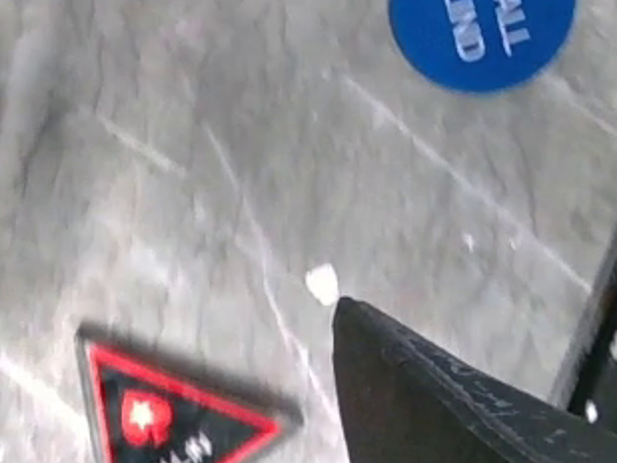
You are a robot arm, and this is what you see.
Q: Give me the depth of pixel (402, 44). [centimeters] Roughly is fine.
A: 24
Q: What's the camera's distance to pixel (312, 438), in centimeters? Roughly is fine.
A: 26
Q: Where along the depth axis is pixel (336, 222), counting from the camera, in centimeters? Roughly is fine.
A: 25
